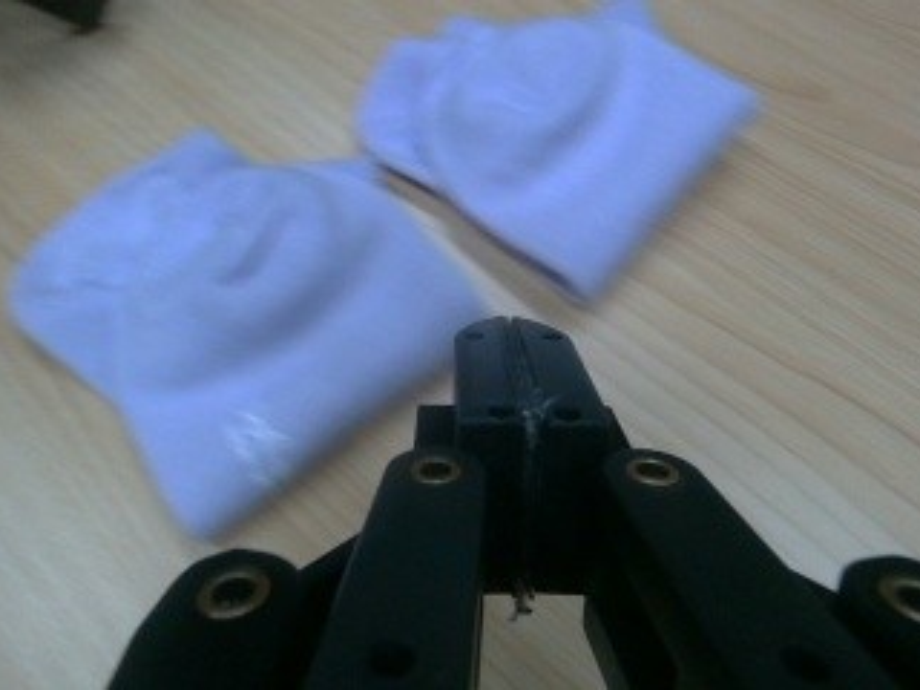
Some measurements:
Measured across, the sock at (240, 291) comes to 0.085 m.
